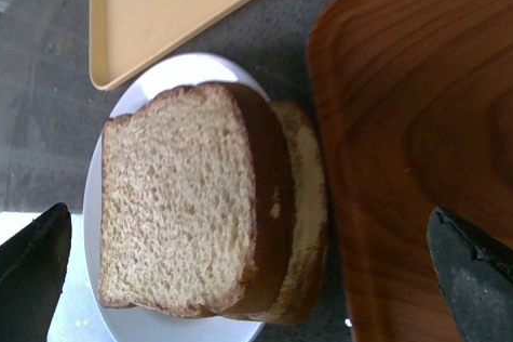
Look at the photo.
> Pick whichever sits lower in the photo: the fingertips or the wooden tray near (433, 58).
the fingertips
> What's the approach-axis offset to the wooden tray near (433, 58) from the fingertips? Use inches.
4.7 inches
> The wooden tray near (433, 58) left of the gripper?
no
